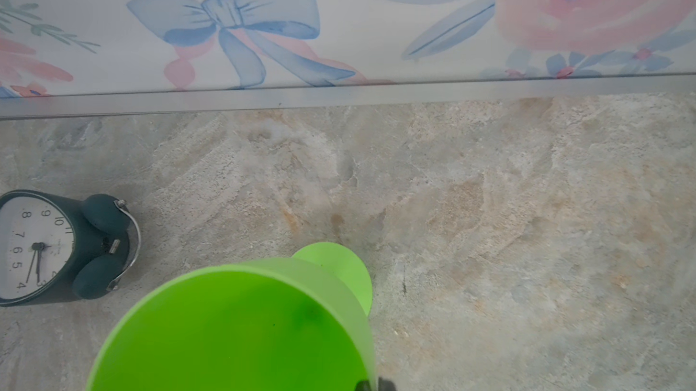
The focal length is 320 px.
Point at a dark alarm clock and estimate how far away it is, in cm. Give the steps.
Pixel: (56, 250)
Endpoints: (60, 196), (60, 301)
Size in pixels = 301 - 196 = 105 px
True size: about 8.0 cm
Depth = focal length * true size / size in pixels = 320 * 8.0 / 105 = 24.4 cm
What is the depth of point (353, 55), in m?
0.287
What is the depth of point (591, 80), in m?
0.299
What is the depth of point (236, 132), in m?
0.309
